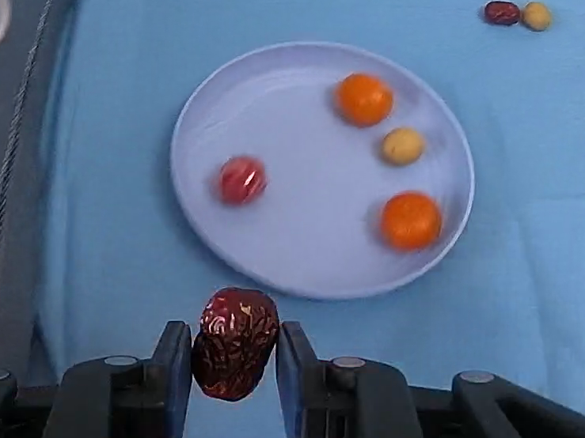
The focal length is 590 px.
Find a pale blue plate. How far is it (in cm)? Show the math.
Pixel: (277, 84)
Endpoints: (170, 165), (474, 176)
Size in pixels = sqrt((474 - 170)^2 + (176 - 165)^2) = 304 px
Actual size ≈ 20.1 cm
Distance from the camera = focal length * actual size / size in pixels = 590 * 20.1 / 304 = 39.0 cm
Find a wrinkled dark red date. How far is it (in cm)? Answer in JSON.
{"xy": [235, 351], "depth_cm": 13.7}
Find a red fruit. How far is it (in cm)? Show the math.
Pixel: (243, 179)
Endpoints: (217, 181), (266, 181)
Size in pixels = 266 - 217 = 49 px
Actual size ≈ 3.1 cm
Distance from the camera = focal length * actual size / size in pixels = 590 * 3.1 / 49 = 37.3 cm
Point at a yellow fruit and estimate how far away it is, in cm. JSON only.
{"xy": [536, 17], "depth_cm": 47.1}
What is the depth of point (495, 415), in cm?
8.1
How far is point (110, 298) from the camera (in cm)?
34.2
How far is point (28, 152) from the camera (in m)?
0.368
